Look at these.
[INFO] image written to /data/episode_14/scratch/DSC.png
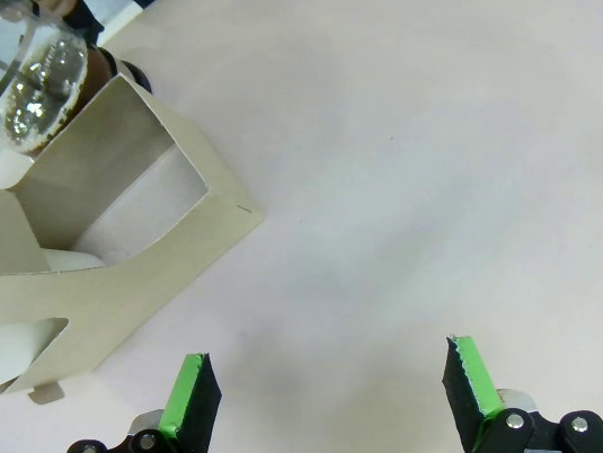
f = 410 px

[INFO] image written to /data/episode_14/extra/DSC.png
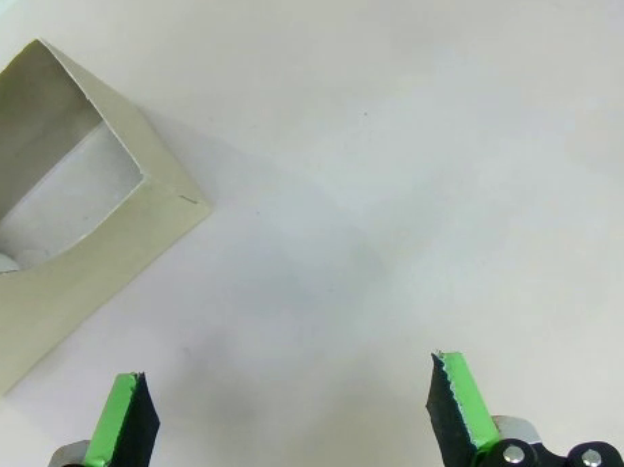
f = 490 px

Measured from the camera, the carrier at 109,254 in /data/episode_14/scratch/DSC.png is 0.275 m away.
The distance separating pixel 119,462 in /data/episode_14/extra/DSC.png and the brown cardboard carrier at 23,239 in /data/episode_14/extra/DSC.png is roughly 0.206 m.
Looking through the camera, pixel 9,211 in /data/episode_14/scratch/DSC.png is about 0.170 m away.
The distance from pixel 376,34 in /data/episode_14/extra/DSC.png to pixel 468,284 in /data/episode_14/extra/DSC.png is 0.141 m.
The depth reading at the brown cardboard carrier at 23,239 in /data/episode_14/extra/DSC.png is 0.258 m.
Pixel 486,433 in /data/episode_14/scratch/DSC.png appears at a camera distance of 0.081 m.
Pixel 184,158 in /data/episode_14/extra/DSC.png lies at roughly 0.255 m from the camera.
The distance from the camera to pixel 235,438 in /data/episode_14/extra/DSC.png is 0.239 m.
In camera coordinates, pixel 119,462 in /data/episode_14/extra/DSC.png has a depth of 0.103 m.
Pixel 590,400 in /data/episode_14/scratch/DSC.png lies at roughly 0.201 m from the camera.
